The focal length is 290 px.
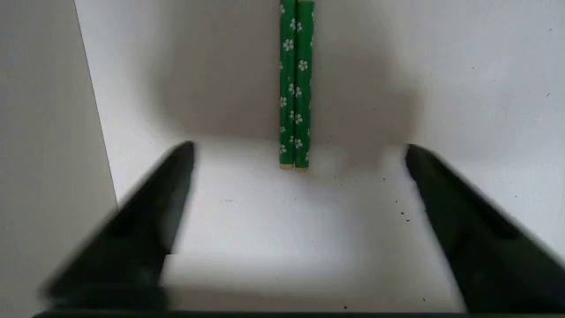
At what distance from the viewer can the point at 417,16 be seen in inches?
5.03

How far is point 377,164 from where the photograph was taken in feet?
0.50

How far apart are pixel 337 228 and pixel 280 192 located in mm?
41

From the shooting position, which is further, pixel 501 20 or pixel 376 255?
pixel 376 255

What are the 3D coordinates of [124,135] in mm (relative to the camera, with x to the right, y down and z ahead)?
(-86, -12, 158)

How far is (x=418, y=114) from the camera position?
0.469ft

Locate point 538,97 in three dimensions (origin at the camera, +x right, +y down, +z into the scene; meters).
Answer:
(0.121, -0.028, 0.136)

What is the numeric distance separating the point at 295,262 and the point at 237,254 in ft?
0.12

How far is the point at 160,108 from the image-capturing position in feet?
0.49

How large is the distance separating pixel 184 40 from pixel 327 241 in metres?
0.13

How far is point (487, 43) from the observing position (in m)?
0.13

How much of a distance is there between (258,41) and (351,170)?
3.18 inches

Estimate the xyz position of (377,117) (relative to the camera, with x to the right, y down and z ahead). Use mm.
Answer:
(48, -20, 145)

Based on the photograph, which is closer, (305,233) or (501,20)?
(501,20)

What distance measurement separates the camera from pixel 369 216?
0.17m

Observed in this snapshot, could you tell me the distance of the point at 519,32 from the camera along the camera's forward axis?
0.415 ft

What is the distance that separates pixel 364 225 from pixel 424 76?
86mm

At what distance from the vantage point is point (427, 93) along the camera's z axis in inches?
5.48

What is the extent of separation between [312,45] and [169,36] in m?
0.07

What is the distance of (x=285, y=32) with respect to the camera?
0.421 ft
